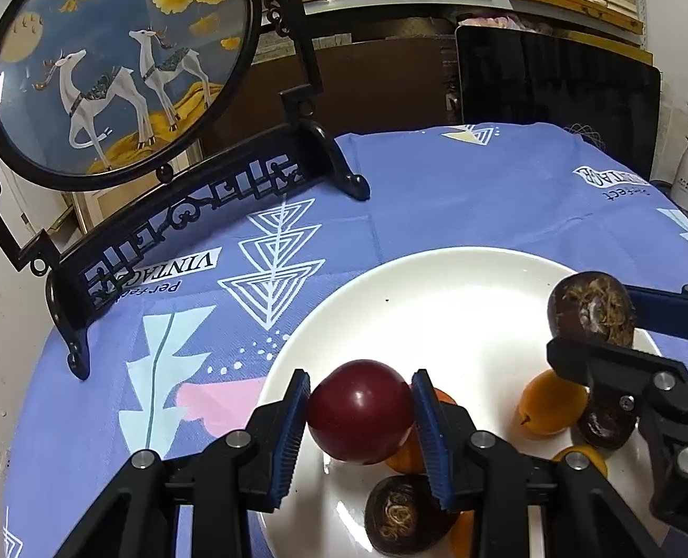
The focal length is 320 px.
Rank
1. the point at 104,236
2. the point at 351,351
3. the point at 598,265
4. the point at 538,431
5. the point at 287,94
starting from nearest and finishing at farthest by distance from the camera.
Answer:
the point at 538,431 → the point at 351,351 → the point at 598,265 → the point at 104,236 → the point at 287,94

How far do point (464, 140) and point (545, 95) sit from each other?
5.970 ft

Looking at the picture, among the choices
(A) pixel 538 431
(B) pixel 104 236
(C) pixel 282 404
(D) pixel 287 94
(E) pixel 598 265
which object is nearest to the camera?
(C) pixel 282 404

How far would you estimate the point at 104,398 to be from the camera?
0.224 m

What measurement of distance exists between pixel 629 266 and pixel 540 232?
0.100m

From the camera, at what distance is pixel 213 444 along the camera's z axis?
0.235ft

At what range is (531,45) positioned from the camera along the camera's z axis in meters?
1.384

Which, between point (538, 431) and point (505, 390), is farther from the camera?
point (505, 390)

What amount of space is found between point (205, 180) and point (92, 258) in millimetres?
156

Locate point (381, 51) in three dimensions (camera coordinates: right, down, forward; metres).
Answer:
(0.107, -0.720, 0.830)

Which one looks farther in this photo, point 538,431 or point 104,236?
point 104,236

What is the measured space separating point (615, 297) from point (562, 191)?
0.290 meters

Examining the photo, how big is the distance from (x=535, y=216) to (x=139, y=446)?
1.373ft

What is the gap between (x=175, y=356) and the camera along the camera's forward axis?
9.54 inches

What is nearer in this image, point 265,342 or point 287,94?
point 265,342

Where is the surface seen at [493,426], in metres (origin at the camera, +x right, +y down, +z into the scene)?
(0.085, 0.084, 0.157)

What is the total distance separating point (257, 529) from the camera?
13.8 cm

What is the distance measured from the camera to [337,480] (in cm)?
14.9

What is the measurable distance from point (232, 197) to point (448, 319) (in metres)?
0.274

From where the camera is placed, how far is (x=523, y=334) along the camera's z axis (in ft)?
0.633

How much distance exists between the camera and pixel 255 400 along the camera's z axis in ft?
0.669

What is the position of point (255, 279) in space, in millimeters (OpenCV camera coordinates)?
(-83, -1, 298)

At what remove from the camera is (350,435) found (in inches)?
3.83
